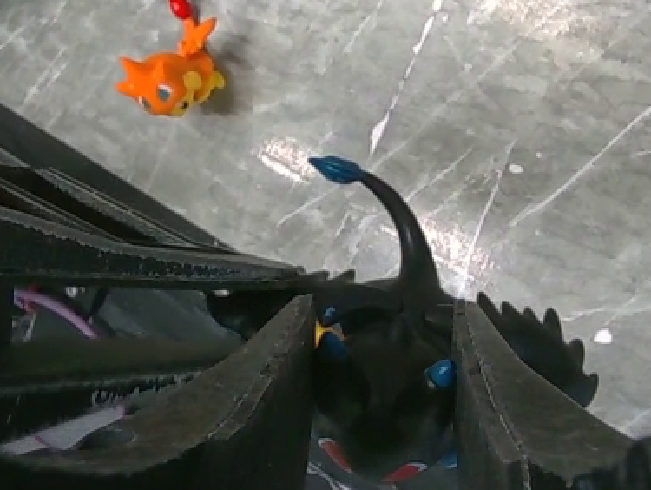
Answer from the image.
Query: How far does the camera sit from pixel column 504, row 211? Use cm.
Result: 38.6
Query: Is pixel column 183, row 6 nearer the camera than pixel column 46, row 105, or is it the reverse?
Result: pixel column 183, row 6
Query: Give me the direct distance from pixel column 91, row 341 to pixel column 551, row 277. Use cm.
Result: 27.1
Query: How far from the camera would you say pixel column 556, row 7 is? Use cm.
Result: 36.0
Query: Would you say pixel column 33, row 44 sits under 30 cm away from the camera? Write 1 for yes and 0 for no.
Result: 0
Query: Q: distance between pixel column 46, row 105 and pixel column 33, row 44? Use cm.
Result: 4.6
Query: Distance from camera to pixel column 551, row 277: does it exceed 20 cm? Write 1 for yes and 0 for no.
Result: 1
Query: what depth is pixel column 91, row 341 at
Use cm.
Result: 18.2
